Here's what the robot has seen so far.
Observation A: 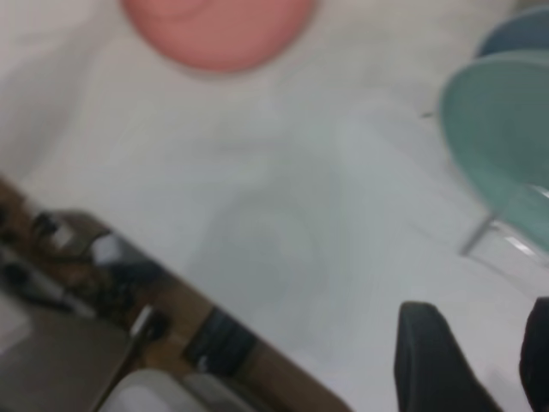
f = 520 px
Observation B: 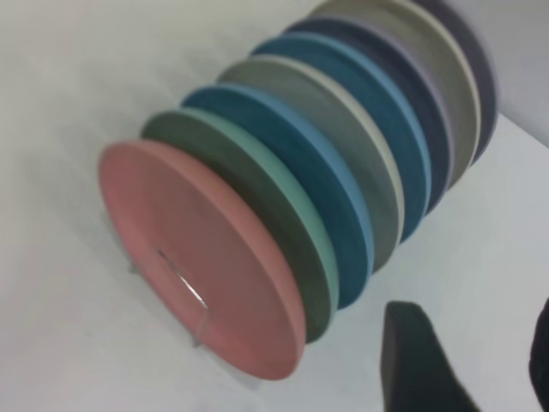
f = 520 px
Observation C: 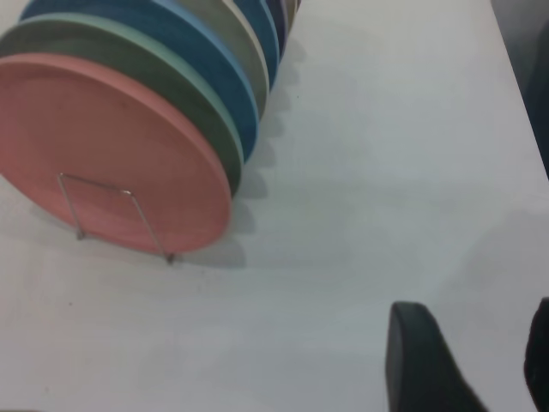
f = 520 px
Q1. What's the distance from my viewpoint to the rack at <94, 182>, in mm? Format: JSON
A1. {"value_mm": 406}

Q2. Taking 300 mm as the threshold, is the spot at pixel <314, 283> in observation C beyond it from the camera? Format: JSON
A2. {"value": true}

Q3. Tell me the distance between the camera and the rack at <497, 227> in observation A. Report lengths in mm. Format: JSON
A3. {"value_mm": 410}

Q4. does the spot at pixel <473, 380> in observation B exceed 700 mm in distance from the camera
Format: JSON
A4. {"value": false}

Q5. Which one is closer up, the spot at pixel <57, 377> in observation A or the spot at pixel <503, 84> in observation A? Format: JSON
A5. {"value": "spot at pixel <503, 84> in observation A"}

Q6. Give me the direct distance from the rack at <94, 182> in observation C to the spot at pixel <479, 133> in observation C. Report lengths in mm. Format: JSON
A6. {"value_mm": 383}

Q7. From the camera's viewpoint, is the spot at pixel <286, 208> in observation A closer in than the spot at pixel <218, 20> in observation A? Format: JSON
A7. {"value": true}

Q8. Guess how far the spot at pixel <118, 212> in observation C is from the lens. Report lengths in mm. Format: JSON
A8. {"value_mm": 436}

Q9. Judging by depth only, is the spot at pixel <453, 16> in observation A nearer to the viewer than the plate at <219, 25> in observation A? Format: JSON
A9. {"value": true}

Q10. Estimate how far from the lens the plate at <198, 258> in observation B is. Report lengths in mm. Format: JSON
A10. {"value_mm": 371}

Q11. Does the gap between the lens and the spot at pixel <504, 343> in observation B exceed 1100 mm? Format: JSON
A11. {"value": false}

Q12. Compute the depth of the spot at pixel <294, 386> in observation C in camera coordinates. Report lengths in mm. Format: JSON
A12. {"value_mm": 409}

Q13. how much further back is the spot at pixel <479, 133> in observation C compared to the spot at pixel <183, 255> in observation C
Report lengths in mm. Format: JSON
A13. {"value_mm": 80}

